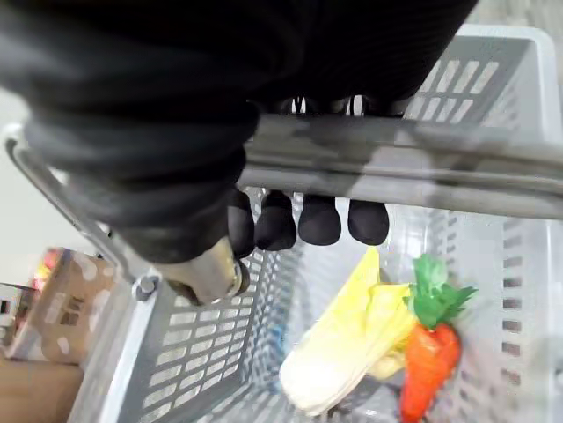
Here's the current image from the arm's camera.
checking depth order, pixel x=456, y=67 or pixel x=464, y=207 nearer the camera? Answer: pixel x=464, y=207
Please compute the straight-line distance between the handle at x=413, y=167 and pixel x=274, y=240. Roughly is fine. Answer: about 6 cm
How far does the camera sit from the handle at x=413, y=167? Roughly is fine. Answer: about 8 cm
I want to know how far pixel x=411, y=186 is from the camera. Roughly is fine. Answer: about 9 cm
What depth does the camera see pixel x=274, y=240 at? Roughly is fine. Answer: about 12 cm
Pixel x=164, y=404 is less than 10 cm from camera, true? Answer: nope
Which is farther from the spot the photo was taken from, pixel x=416, y=223 or pixel x=331, y=160? Answer: pixel x=416, y=223
